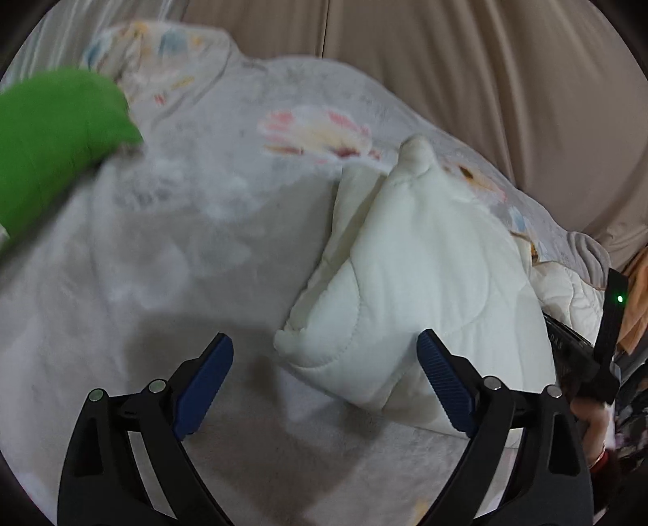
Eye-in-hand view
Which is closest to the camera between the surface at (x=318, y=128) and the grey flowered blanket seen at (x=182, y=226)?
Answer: The grey flowered blanket seen at (x=182, y=226)
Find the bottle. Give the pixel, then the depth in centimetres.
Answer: No bottle in view
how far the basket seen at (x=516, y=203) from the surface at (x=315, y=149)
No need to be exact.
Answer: Can't see any basket
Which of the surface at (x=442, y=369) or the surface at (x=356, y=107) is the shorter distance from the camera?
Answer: The surface at (x=442, y=369)
